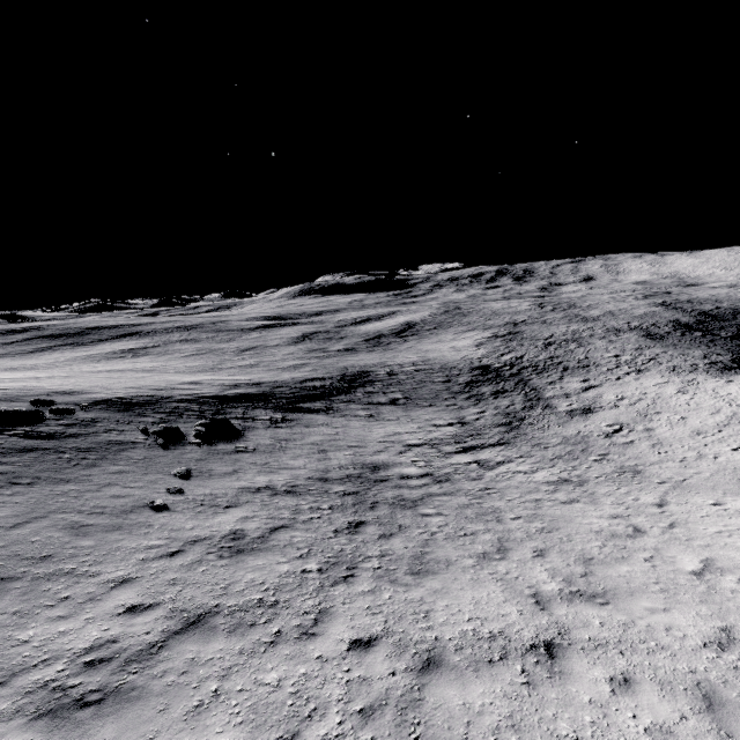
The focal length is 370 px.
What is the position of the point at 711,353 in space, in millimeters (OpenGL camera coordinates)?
(34975, 1716, -37875)

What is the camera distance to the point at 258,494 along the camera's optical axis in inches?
506

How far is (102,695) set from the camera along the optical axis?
505 cm

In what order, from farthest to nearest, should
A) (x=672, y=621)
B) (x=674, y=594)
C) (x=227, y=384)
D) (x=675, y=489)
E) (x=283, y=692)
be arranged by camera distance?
(x=227, y=384), (x=675, y=489), (x=674, y=594), (x=672, y=621), (x=283, y=692)

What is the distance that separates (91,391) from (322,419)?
15.2 metres

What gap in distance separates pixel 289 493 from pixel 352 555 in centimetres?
457

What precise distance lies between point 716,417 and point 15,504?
3260 cm

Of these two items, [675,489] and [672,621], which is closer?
[672,621]

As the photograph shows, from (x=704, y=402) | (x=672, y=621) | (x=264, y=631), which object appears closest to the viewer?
(x=264, y=631)

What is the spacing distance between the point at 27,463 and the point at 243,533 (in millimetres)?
9112

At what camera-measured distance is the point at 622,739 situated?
16.2ft

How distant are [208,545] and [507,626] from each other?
7068 millimetres

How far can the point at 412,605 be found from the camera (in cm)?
752

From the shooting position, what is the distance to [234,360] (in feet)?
158

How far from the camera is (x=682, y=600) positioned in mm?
7988

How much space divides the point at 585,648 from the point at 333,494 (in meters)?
8.63

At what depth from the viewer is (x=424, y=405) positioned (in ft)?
95.3

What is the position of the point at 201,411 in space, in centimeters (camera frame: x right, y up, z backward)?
(-1056, -258, -2323)

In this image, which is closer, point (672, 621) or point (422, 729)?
point (422, 729)

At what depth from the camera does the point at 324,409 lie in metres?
26.9

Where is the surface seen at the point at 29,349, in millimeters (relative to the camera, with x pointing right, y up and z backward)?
(-62754, 3729, -68188)

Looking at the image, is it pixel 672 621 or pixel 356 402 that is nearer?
pixel 672 621

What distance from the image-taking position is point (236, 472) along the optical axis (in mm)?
14797
